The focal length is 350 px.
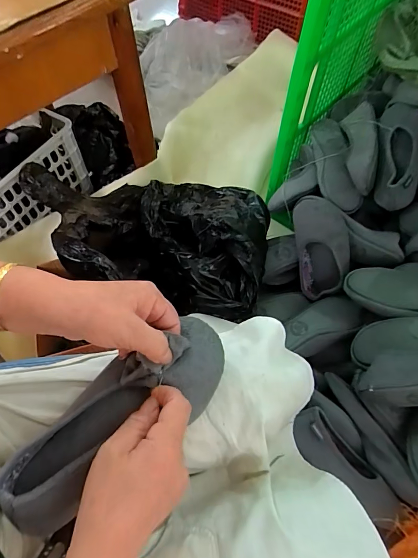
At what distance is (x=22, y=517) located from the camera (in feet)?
0.90

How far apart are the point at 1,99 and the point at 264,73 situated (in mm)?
1015

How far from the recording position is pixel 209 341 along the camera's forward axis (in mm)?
340

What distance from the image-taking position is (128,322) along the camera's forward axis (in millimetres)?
285

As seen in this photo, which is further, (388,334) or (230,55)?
(230,55)

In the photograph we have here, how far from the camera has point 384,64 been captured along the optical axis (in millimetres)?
789

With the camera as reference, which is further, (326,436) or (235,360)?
(326,436)

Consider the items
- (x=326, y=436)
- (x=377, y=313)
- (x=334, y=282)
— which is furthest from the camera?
(x=334, y=282)

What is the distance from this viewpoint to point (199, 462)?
35.3 cm

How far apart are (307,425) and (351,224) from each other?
420 mm

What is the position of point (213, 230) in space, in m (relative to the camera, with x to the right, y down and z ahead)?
(0.007, -0.099, 0.729)

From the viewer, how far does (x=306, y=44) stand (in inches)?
24.88

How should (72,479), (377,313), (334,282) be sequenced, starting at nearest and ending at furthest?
(72,479) < (377,313) < (334,282)

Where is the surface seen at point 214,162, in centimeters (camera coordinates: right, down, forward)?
(1.5, -36.4, 112.2)

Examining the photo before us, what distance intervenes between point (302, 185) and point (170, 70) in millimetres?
789

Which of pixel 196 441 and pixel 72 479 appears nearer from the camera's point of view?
pixel 72 479

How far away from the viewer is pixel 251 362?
37.4cm

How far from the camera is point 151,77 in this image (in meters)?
1.22

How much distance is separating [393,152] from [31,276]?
0.75m

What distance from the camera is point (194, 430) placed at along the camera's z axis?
0.34 m

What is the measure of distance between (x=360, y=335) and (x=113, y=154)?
0.78 meters

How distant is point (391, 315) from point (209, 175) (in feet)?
2.17

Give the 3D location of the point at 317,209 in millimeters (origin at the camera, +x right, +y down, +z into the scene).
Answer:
(206, -131, 695)
